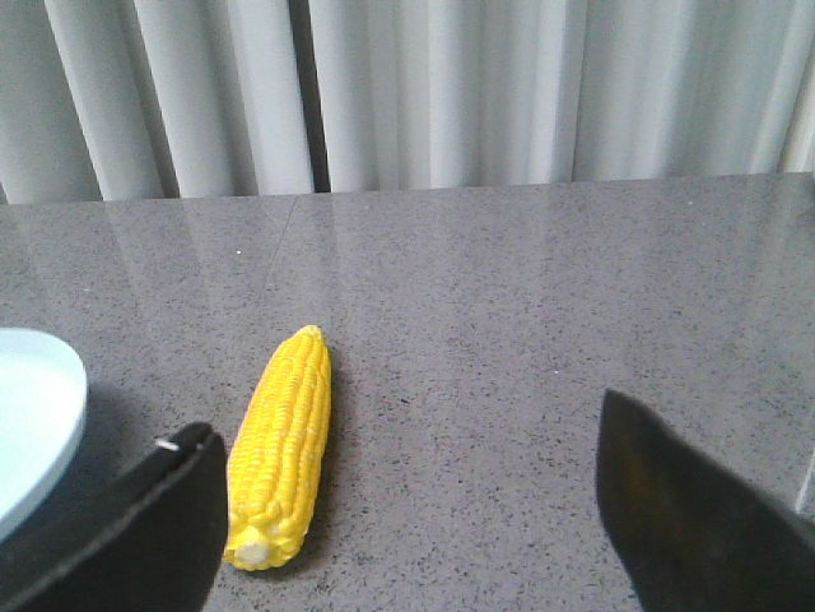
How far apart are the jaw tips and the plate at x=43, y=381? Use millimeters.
approx. 379 millimeters

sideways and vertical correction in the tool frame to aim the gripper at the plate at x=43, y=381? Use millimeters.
239 millimeters to the left, 128 millimeters down

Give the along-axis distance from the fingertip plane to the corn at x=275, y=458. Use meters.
approx. 0.158 meters

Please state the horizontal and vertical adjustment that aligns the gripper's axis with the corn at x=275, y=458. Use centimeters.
6.6 centimeters to the left, 11.1 centimeters down

